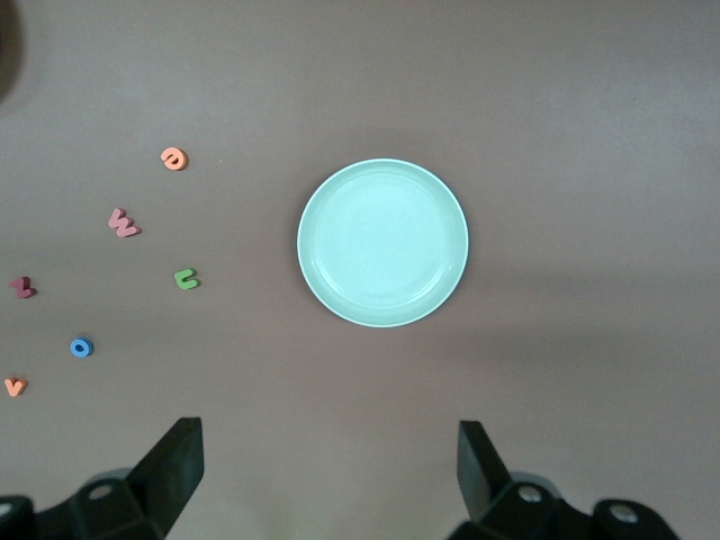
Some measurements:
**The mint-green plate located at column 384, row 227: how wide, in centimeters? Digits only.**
19.7

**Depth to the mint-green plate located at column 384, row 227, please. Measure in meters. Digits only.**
0.520

